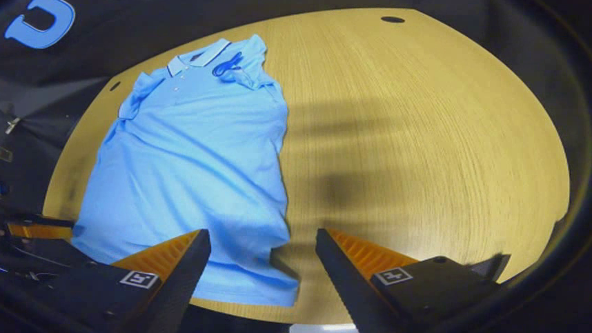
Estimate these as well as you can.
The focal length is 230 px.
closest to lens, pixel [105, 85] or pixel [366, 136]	pixel [366, 136]
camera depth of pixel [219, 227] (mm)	223
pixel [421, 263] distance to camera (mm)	86
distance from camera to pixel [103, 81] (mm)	558
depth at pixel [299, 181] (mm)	242
